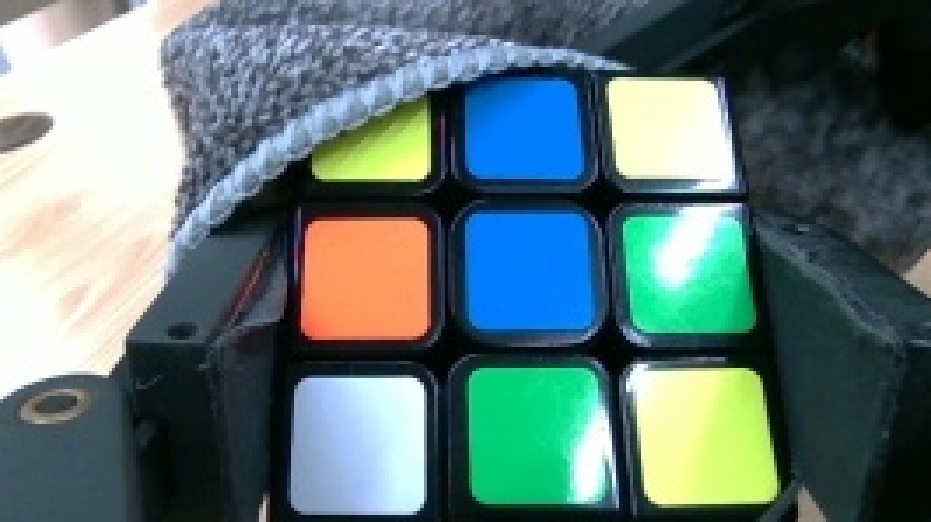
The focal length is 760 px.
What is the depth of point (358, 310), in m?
0.090
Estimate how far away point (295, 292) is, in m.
0.091
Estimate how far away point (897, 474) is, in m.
0.066
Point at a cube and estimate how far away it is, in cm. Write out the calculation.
Position in the image: (530, 303)
Edge pixels: (288, 305), (761, 298)
Apparent size = √((761 - 288)² + (305 - 298)²) = 473 px
True size ≈ 5.6 cm
Depth = focal length · true size / apparent size = 760 · 5.6 / 473 = 9.0 cm
